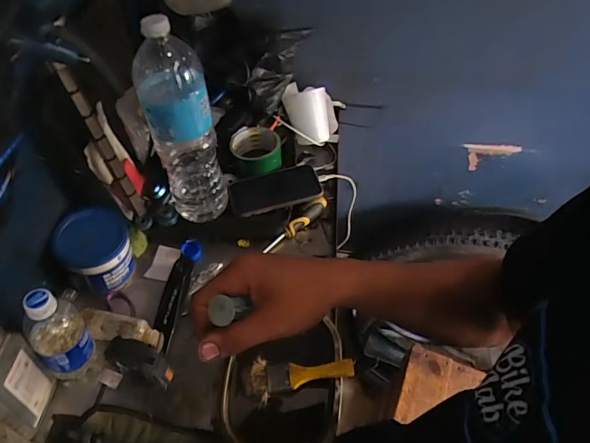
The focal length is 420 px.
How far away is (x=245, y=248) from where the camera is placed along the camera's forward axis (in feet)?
2.401

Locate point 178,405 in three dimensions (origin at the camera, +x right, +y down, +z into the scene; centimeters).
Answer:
(-15.4, 24.1, 54.2)

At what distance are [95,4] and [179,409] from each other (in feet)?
2.002

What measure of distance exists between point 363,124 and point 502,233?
422 millimetres

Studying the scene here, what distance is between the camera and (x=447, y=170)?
1.133 m

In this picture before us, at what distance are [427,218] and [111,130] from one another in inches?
35.84

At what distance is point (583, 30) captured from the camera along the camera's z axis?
0.878m

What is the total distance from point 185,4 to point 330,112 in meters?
0.630

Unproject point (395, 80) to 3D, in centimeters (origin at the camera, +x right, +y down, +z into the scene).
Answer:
(20.8, -29.4, 91.5)

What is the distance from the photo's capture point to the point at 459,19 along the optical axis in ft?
2.623

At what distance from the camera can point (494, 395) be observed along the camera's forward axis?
276mm

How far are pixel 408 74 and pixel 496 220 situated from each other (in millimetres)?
530

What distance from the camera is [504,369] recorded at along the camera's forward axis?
27.6cm

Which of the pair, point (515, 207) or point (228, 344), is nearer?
point (228, 344)

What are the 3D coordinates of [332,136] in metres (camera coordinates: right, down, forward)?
(0.075, -0.175, 0.893)

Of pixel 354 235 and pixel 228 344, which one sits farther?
pixel 354 235

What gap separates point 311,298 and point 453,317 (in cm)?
15.5

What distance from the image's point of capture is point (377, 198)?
122.6 cm

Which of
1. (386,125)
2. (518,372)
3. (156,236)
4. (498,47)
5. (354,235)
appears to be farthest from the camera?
(354,235)

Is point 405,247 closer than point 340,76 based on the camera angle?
No

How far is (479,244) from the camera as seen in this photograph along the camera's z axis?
3.472ft

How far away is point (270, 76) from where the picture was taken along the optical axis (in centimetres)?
78.4

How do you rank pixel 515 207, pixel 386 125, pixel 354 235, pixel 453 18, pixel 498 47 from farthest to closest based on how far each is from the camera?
1. pixel 354 235
2. pixel 515 207
3. pixel 386 125
4. pixel 498 47
5. pixel 453 18
